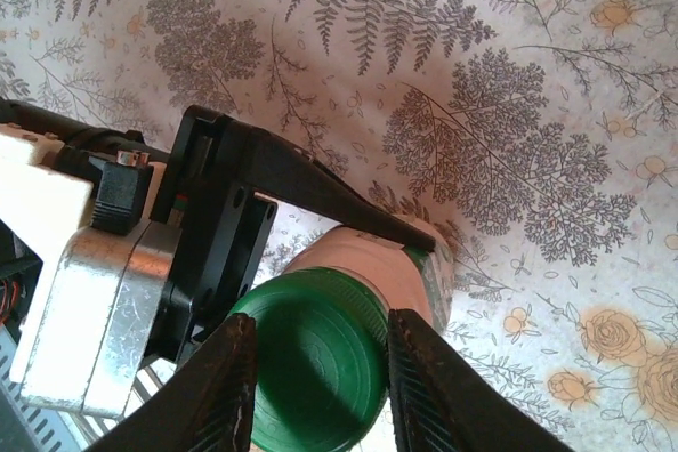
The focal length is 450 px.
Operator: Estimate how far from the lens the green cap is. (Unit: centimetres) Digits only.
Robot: 10
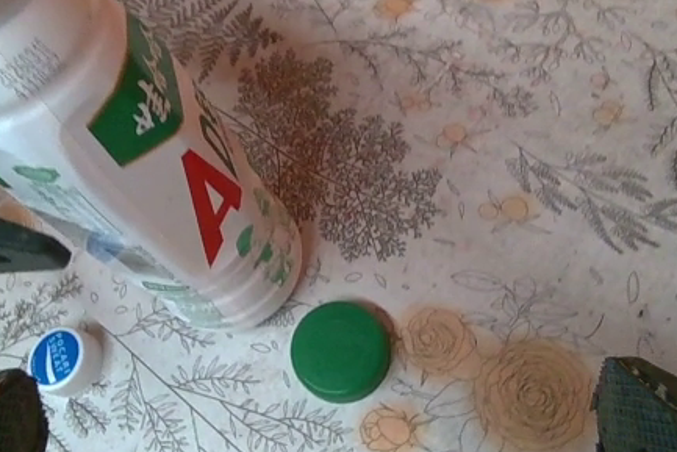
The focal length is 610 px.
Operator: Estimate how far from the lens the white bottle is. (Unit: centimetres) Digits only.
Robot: 14
